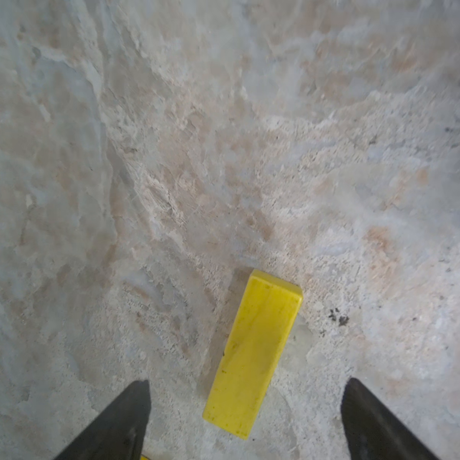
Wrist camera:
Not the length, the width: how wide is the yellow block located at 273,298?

2.7 cm, roughly.

